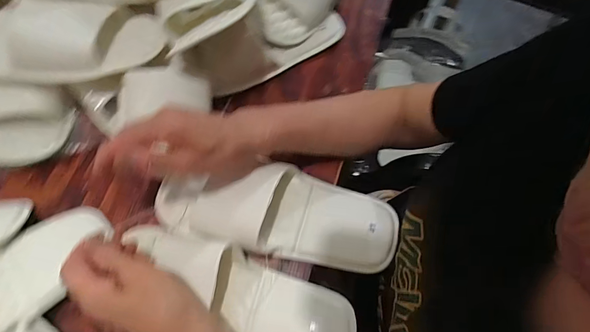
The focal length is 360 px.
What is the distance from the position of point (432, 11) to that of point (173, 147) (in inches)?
38.84

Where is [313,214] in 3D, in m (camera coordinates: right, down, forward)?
(0.021, 0.054, 0.406)

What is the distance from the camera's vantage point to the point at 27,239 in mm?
387

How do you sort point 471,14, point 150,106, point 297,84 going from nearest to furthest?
point 150,106 < point 297,84 < point 471,14

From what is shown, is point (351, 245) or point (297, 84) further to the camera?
point (297, 84)

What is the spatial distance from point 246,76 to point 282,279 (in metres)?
0.26

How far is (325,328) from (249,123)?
0.698 feet

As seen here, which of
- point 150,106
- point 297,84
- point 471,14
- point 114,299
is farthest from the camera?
point 471,14

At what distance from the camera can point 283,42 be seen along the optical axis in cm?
48.8

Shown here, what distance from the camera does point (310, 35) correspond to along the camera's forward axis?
1.639 feet

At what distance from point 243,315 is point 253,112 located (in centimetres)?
20.3

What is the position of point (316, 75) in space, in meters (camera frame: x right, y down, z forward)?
(0.029, -0.125, 0.502)

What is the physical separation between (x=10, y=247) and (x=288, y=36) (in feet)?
1.32

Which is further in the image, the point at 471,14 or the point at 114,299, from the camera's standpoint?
the point at 471,14

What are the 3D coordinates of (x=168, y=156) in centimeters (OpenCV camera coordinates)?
(-10.7, -0.8, 30.9)

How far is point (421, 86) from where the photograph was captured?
404 mm

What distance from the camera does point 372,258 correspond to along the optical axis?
38.7 cm

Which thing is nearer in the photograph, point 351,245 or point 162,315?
point 162,315

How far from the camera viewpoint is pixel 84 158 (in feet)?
1.45

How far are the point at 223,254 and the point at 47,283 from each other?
0.19 m

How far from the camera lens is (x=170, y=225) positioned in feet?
1.30

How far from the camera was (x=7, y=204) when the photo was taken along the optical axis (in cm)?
40.9

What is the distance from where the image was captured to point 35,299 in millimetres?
369
